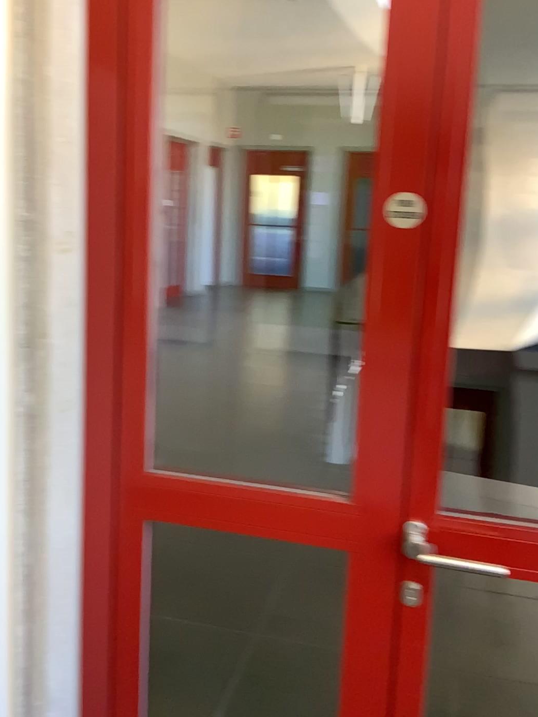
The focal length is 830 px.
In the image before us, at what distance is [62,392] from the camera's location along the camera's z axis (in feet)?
5.13

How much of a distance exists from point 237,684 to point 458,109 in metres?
2.16

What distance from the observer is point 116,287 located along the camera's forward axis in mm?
1534

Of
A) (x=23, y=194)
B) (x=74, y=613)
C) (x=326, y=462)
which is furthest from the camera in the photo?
(x=326, y=462)

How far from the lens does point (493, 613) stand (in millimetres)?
3414

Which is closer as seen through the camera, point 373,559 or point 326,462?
point 373,559

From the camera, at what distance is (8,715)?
167 centimetres

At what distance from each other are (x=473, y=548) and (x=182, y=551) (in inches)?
97.3

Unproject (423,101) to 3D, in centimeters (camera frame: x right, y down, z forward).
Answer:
(25, -42, 134)

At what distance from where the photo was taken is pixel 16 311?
1.49 meters

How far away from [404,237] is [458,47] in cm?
31

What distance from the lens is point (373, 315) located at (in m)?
1.46

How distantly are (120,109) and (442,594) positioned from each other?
2677mm

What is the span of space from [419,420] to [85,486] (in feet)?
2.16

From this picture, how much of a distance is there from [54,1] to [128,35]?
140 millimetres

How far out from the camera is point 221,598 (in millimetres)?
3396

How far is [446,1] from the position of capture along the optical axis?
1.31 metres

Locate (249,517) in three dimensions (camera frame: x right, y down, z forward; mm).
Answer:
(-38, 297, 1566)

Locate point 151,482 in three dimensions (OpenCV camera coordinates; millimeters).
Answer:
(-223, 235, 1574)

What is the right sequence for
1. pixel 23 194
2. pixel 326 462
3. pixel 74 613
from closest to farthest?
1. pixel 23 194
2. pixel 74 613
3. pixel 326 462

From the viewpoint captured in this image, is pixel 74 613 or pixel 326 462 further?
pixel 326 462

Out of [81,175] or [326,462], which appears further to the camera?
[326,462]

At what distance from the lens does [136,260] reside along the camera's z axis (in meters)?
1.54
